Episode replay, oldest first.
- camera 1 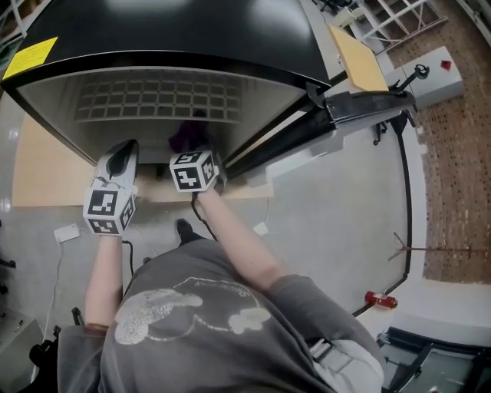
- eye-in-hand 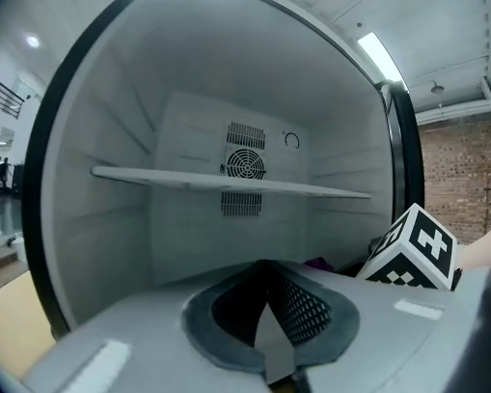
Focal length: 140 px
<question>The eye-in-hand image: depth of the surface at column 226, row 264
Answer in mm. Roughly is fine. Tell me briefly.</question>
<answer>Approximately 292 mm.</answer>
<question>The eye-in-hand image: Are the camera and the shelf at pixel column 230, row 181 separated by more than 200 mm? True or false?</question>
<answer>False.</answer>
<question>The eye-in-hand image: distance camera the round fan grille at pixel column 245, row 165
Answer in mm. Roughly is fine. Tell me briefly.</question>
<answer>Estimated at 294 mm.</answer>
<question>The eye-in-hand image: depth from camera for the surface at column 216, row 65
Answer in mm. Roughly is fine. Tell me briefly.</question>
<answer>About 180 mm from the camera.</answer>
